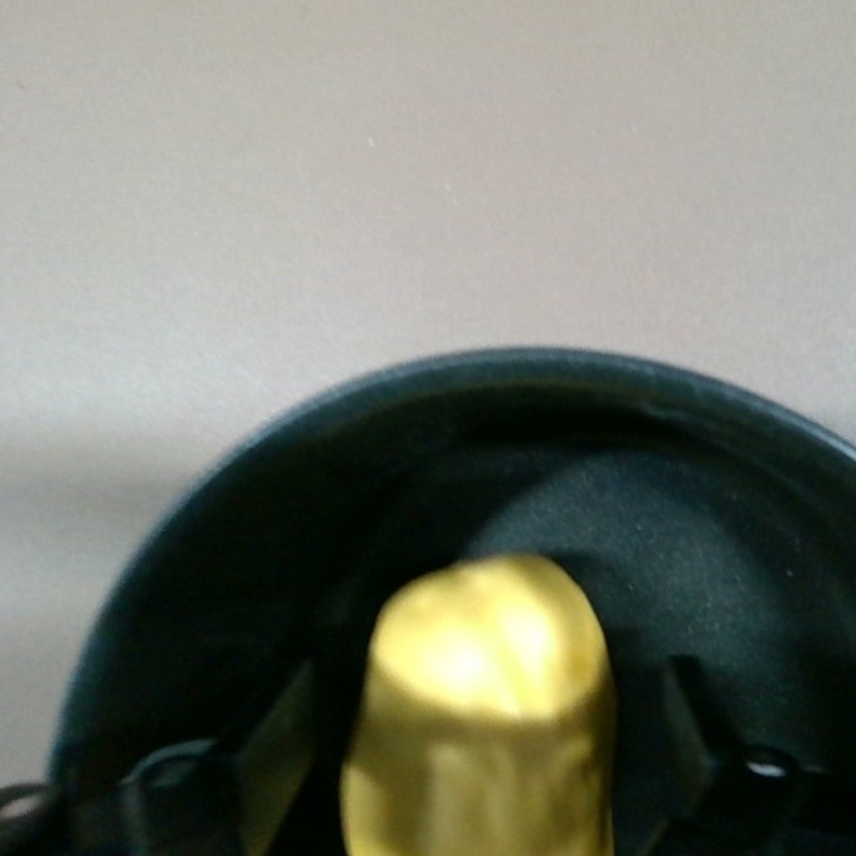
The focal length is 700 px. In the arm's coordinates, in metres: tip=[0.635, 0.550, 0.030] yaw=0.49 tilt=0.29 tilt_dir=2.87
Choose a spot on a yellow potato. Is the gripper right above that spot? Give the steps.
Yellow potato: pixel (483, 713)
Where the gripper would land: (489, 679)
Offset right in the picture ≈ 0.003 m
Offset up in the picture ≈ -0.003 m
Picture right, in the arm's axes = (cos(yaw), sin(yaw)) = (cos(0.49), sin(0.49)) = (0.882, 0.471)
Picture up, in the arm's axes = (-sin(yaw), cos(yaw)) = (-0.471, 0.882)
Move = offset right * picture right + offset up * picture up = 0.003 * (0.882, 0.471) + (-0.003) * (-0.471, 0.882) = (0.004, -0.001) m
New position = tip + move = (0.635, 0.550) + (0.004, -0.001) = (0.639, 0.549) m
Length of the move = sqrt(0.004^2 + (-0.001)^2) = 0.004 m
Lined up (within 0.02 m)? 0.004 < 0.02, so yes
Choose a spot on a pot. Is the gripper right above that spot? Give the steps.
Pot: pixel (786, 584)
Where the gripper would land: (489, 679)
Offset right in the picture ≈ 0.070 m
Offset up in the picture ≈ 0.019 m
Picture right, in the arm's axes = (cos(yaw), sin(yaw)) = (cos(0.49), sin(0.49)) = (0.882, 0.471)
Picture up, in the arm's axes = (-sin(yaw), cos(yaw)) = (-0.471, 0.882)
Move = offset right * picture right + offset up * picture up = 0.070 * (0.882, 0.471) + 0.019 * (-0.471, 0.882) = (0.053, 0.050) m
New position = tip + move = (0.635, 0.550) + (0.053, 0.050) = (0.688, 0.600) m
Length of the move = sqrt(0.053^2 + 0.050^2) = 0.073 m
Lined up (within 0.02 m)? 0.073 >= 0.02, so no
